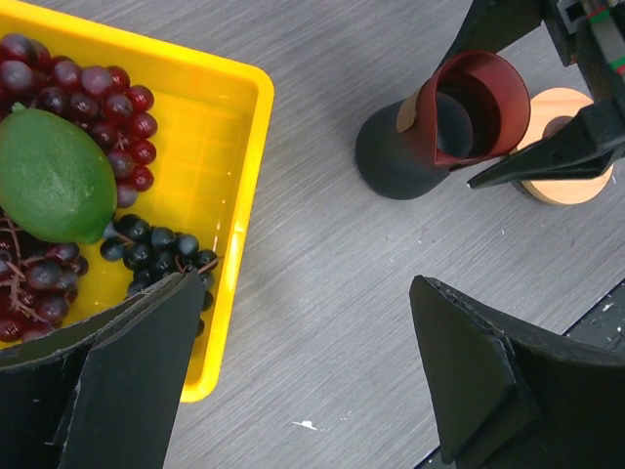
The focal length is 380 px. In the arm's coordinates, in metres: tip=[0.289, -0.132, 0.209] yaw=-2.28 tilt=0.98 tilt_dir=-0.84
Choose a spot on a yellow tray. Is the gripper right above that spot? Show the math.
Yellow tray: at (211, 111)
Where the gripper would land: (264, 276)
Offset right in the picture ≈ -0.049 m
Offset up in the picture ≈ 0.143 m
Picture right, in the arm's axes = (cos(yaw), sin(yaw)) = (cos(-2.28), sin(-2.28)) = (-0.651, -0.759)
Picture up, in the arm's axes = (-sin(yaw), cos(yaw)) = (0.759, -0.651)
Move = offset right × picture right + offset up × picture up = -0.049 × (-0.651, -0.759) + 0.143 × (0.759, -0.651) = (0.140, -0.056) m
Target = tip + move = (0.289, -0.132) + (0.140, -0.056) = (0.429, -0.188) m
Length of the move = √(0.140² + (-0.056)²) = 0.151 m
Lined up (within 0.02 m)? 0.151 ≥ 0.02, so no
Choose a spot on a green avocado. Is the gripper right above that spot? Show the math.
Green avocado: at (57, 180)
Where the gripper would land: (264, 276)
Offset right in the picture ≈ -0.131 m
Offset up in the picture ≈ 0.058 m
Picture right, in the arm's axes = (cos(yaw), sin(yaw)) = (cos(-2.28), sin(-2.28)) = (-0.651, -0.759)
Picture up, in the arm's axes = (-sin(yaw), cos(yaw)) = (0.759, -0.651)
Move = offset right × picture right + offset up × picture up = -0.131 × (-0.651, -0.759) + 0.058 × (0.759, -0.651) = (0.129, 0.062) m
Target = tip + move = (0.289, -0.132) + (0.129, 0.062) = (0.418, -0.070) m
Length of the move = √(0.129² + 0.062²) = 0.143 m
Lined up (within 0.02 m)? 0.143 ≥ 0.02, so no
